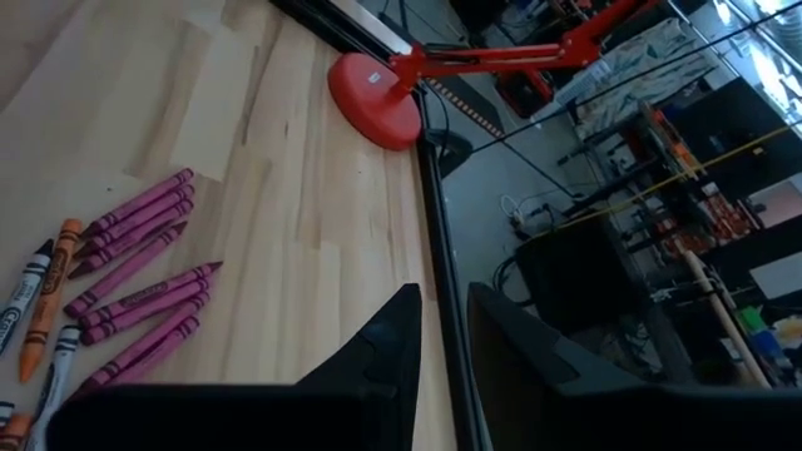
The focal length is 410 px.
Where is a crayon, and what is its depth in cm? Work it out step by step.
Pixel: (31, 352)
Edge pixels: (22, 381), (75, 219)
Apparent size = sqrt((75 - 22)^2 + (381 - 219)^2) = 170 px
Real size: about 9.1 cm
Distance = focal length * real size / apparent size = 410 * 9.1 / 170 = 21.9 cm
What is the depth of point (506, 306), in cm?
8.7
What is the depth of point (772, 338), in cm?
207.4
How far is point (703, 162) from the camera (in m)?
2.305
